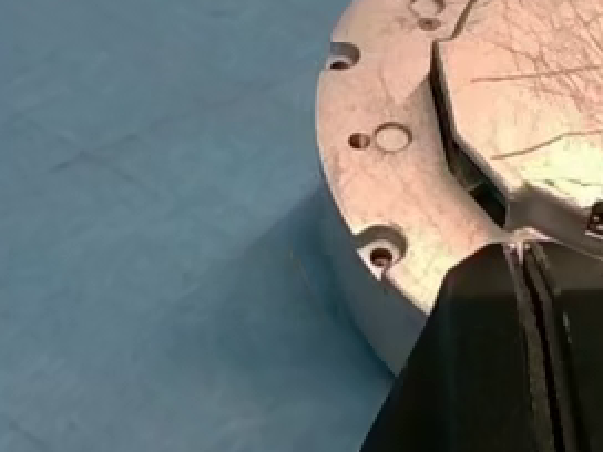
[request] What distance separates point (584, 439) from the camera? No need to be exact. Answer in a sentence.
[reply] Relative to the camera, point (584, 439) sits at a depth of 7 cm.
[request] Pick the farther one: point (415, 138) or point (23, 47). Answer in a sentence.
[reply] Of point (415, 138) and point (23, 47), the more remote from the camera is point (23, 47).
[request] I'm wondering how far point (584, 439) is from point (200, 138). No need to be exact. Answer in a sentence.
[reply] The distance from point (200, 138) to point (584, 439) is 12 cm.
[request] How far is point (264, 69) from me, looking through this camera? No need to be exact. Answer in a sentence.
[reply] From where the picture was taken, point (264, 69) is about 19 cm away.
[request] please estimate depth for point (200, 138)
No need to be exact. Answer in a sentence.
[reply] Point (200, 138) lies at roughly 17 cm from the camera.
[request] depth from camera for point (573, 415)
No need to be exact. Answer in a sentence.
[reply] From where the picture was taken, point (573, 415) is about 7 cm away.
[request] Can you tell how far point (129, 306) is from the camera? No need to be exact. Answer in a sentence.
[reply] Point (129, 306) has a depth from the camera of 14 cm.
